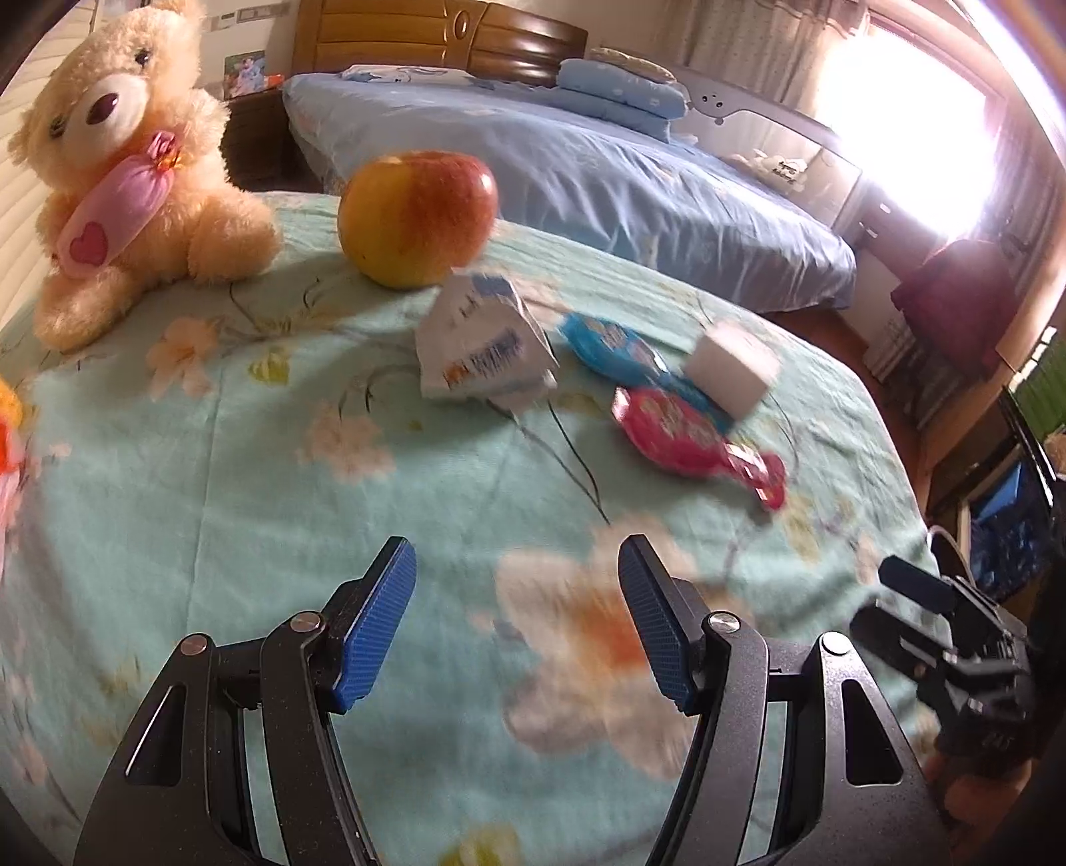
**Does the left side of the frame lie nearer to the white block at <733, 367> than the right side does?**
No

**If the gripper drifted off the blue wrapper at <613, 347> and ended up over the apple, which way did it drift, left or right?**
Left

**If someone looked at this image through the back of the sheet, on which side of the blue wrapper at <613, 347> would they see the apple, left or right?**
Right

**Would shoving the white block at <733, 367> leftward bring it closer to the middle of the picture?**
Yes

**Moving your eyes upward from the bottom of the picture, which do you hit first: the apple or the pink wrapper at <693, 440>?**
The pink wrapper

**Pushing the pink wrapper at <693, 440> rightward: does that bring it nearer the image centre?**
No

